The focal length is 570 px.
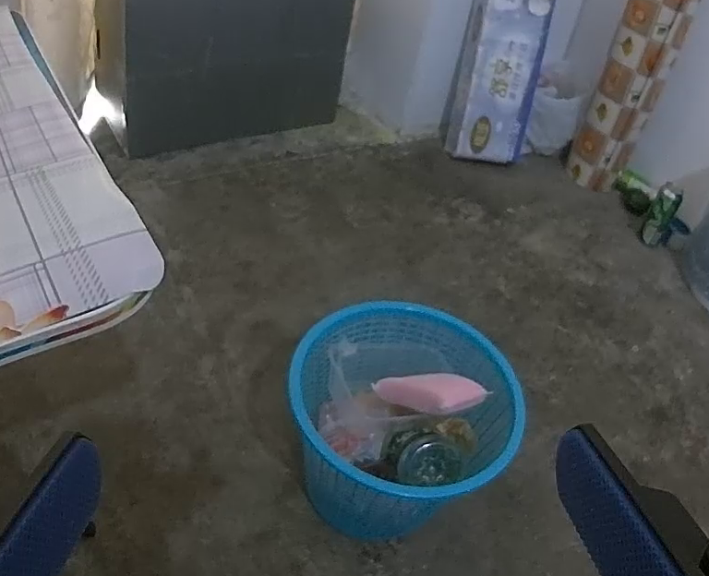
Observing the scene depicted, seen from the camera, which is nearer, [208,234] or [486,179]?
[208,234]

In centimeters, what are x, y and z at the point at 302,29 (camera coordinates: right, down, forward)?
(-10.6, -54.2, 110.8)

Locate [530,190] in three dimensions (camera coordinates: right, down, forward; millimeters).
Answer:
(410, -225, 1276)

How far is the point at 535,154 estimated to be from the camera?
1417 mm

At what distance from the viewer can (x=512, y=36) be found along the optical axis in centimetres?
115.0

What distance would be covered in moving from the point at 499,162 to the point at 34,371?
110.8 cm

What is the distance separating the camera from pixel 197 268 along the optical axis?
0.892 m

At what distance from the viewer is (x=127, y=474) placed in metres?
0.612

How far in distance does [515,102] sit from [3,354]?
1.241 metres

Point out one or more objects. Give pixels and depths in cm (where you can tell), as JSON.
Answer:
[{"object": "blue mesh basket", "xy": [407, 413]}, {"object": "patterned roll", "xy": [647, 42], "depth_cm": 108.5}, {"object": "grey cabinet", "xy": [227, 53], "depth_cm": 104.9}, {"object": "tissue pack", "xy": [504, 53], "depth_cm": 117.0}]

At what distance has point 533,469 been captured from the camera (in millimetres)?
714

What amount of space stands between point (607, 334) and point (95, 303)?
2.998 ft

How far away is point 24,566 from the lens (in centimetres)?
6.8

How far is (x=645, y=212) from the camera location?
127.2 centimetres

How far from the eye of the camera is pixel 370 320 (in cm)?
59.0

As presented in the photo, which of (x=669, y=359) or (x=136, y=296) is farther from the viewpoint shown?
(x=669, y=359)

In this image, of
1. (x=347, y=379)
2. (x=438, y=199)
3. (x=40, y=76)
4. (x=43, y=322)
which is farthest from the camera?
(x=438, y=199)

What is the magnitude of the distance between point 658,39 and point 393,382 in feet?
3.474
